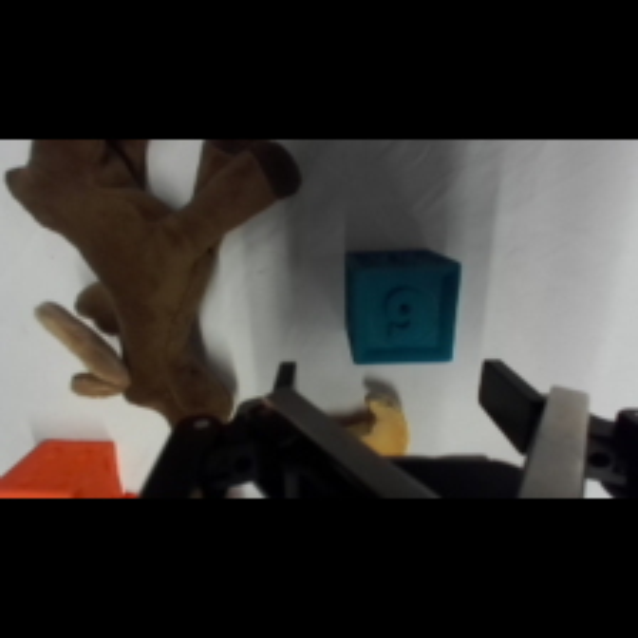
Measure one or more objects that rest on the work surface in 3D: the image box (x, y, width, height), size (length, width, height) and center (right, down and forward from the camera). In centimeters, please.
1. teal toy block: [347, 251, 114, 114]; [5.9, 5.8, 5.0]; [4.5, -1.1, 20.9] cm

